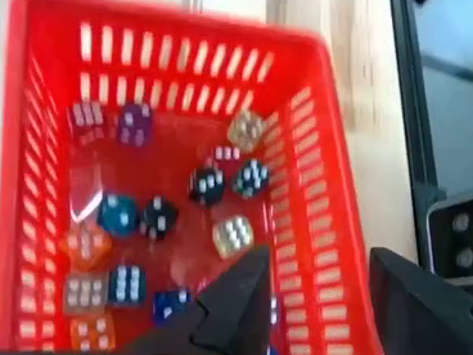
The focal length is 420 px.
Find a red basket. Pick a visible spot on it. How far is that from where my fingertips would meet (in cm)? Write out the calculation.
Where the fingertips would meet: at (320, 270), depth ~ 11.0 cm
Red basket: at (318, 207), depth ~ 17.0 cm
Forward = object depth - fingertip depth = 17.0 - 11.0 = 6.0 cm
Right of the fingertips ~ 0.5 cm
Down from the fingertips ~ -1.5 cm
Straight-line distance = sqrt(forward**2 + right**2 + down**2) = sqrt(6.0**2 + 0.5**2 + (-1.5)**2) = 6.2 cm
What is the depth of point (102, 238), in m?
0.156
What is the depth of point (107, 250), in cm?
15.8
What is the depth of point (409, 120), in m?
0.269
